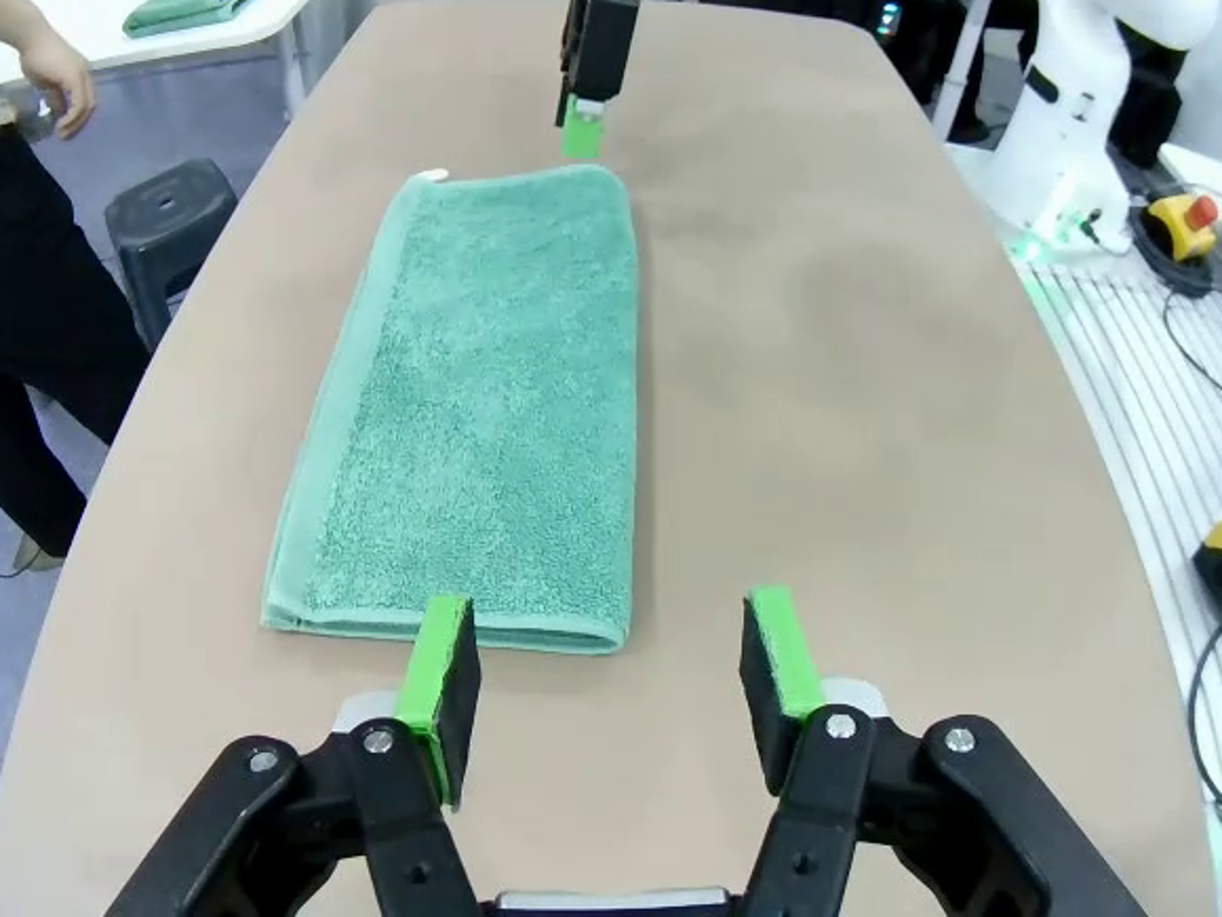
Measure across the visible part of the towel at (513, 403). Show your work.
Actual size ≈ 17.4 cm
Edges: (322, 389), (637, 413)
Size in the image = √((637 - 322)² + (413 - 389)²) = 316 px
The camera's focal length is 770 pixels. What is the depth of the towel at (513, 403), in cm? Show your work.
Distance from the camera = focal length × actual size / size in the image = 770 × 17.4 / 316 = 42.4 cm
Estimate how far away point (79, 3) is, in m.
0.94
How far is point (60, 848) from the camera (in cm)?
24.1
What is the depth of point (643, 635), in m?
0.33
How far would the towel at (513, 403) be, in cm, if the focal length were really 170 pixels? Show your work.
Distance from the camera = focal length × actual size / size in the image = 170 × 17.4 / 316 = 9.4 cm
